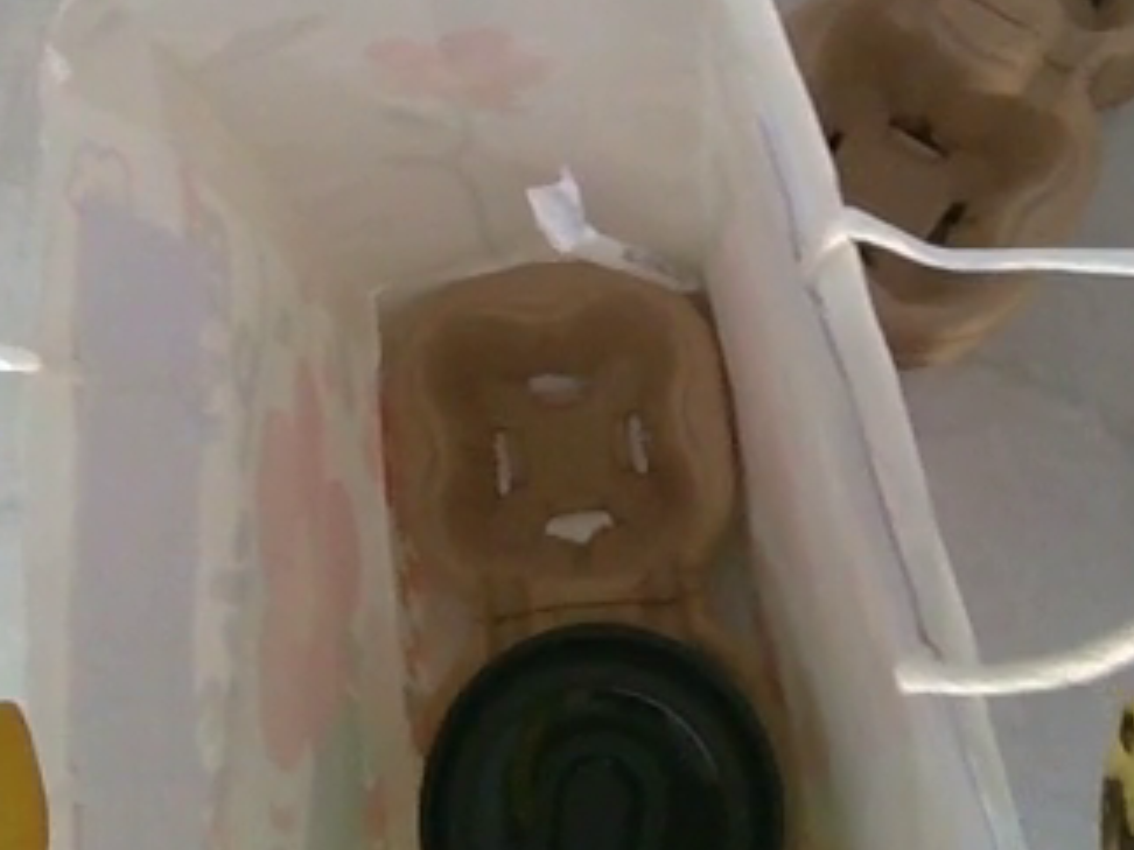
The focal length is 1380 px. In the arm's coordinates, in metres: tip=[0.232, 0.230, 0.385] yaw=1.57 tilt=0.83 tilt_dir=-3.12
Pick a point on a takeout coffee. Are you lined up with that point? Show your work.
Takeout coffee: pixel (603, 816)
Going straight down, the gripper lands at: (596, 781)
Gap right in the image ≈ 0.001 m
Gap up in the image ≈ -0.008 m
Image right, in the arm's axes = (cos(yaw), sin(yaw)) = (cos(1.57), sin(1.57)) = (0.001, 1.000)
Image up, in the arm's axes = (-sin(yaw), cos(yaw)) = (-1.000, 0.001)
Move = gap right · image right + gap up · image up = 0.001 · (0.001, 1.000) + (-0.008) · (-1.000, 0.001) = (0.008, 0.001) m
New position = tip + move = (0.232, 0.230) + (0.008, 0.001) = (0.240, 0.231) m
Length of the move = √(0.008² + 0.001²) = 0.008 m
Lined up (within 0.02 m)? 0.008 < 0.02, so yes
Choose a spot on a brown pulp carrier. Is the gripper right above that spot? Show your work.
Brown pulp carrier: pixel (558, 407)
Going straight down, the gripper lands at: (596, 781)
Gap right in the image ≈ -0.011 m
Gap up in the image ≈ 0.122 m
Image right, in the arm's axes = (cos(yaw), sin(yaw)) = (cos(1.57), sin(1.57)) = (0.001, 1.000)
Image up, in the arm's axes = (-sin(yaw), cos(yaw)) = (-1.000, 0.001)
Move = gap right · image right + gap up · image up = -0.011 · (0.001, 1.000) + 0.122 · (-1.000, 0.001) = (-0.122, -0.011) m
New position = tip + move = (0.232, 0.230) + (-0.122, -0.011) = (0.110, 0.219) m
Length of the move = √((-0.122)² + (-0.011)²) = 0.122 m
Lined up (within 0.02 m)? 0.122 ≥ 0.02, so no
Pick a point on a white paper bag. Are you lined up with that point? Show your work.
White paper bag: pixel (495, 110)
Going straight down, the gripper lands at: (596, 781)
Gap right in the image ≈ -0.020 m
Gap up in the image ≈ 0.147 m
Image right, in the arm's axes = (cos(yaw), sin(yaw)) = (cos(1.57), sin(1.57)) = (0.001, 1.000)
Image up, in the arm's axes = (-sin(yaw), cos(yaw)) = (-1.000, 0.001)
Move = gap right · image right + gap up · image up = -0.020 · (0.001, 1.000) + 0.147 · (-1.000, 0.001) = (-0.147, -0.020) m
New position = tip + move = (0.232, 0.230) + (-0.147, -0.020) = (0.085, 0.210) m
Length of the move = √((-0.147)² + (-0.020)²) = 0.148 m
Lined up (within 0.02 m)? 0.148 ≥ 0.02, so no
